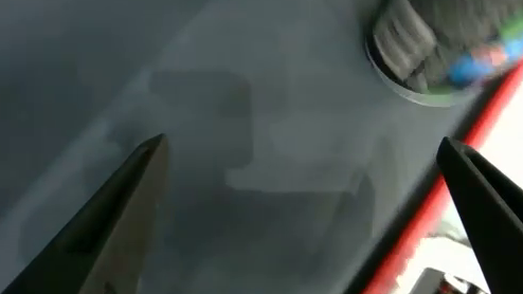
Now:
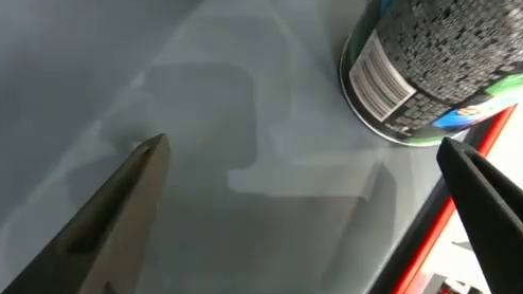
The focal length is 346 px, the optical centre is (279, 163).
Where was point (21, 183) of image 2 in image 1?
[74, 121]
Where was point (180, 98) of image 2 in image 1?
[218, 53]
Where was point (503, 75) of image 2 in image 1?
[512, 15]
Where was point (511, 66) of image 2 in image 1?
[520, 5]
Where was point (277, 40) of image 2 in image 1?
[307, 6]
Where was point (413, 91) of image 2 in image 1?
[433, 37]
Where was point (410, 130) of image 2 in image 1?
[426, 82]
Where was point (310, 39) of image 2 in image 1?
[337, 6]
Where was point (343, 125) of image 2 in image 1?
[364, 82]
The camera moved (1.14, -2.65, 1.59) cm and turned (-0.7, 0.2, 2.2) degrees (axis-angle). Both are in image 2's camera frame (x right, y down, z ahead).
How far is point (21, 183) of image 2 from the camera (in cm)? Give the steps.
Same point in image 1: (74, 121)
Lens distortion: small
With the camera's turn undone = (74, 121) rotated by (0.7, -0.2, -2.2) degrees = (71, 125)
Disparity in y = 125 - 183 = -58 px
Pixels from centre = 125 - 163 = -38 px
Depth = (focal length * move down - pixels from centre * move ahead) / disparity = (346 * (-2.65) - (-38) * 1.59) / (-58) = (-916.9 - (-60.42)) / (-58) = -856.48 / (-58) = 14.8 cm
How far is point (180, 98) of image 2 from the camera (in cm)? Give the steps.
Same point in image 1: (218, 53)
Lens distortion: small
With the camera's turn undone = (218, 53) rotated by (0.7, -0.2, -2.2) degrees = (212, 51)
Disparity in y = 51 - 98 = -47 px
Pixels from centre = 51 - 163 = -112 px
Depth = (focal length * move down - pixels from centre * move ahead) / disparity = (346 * (-2.65) - (-112) * 1.59) / (-47) = (-916.9 - (-178.08)) / (-47) = -738.82 / (-47) = 15.7 cm
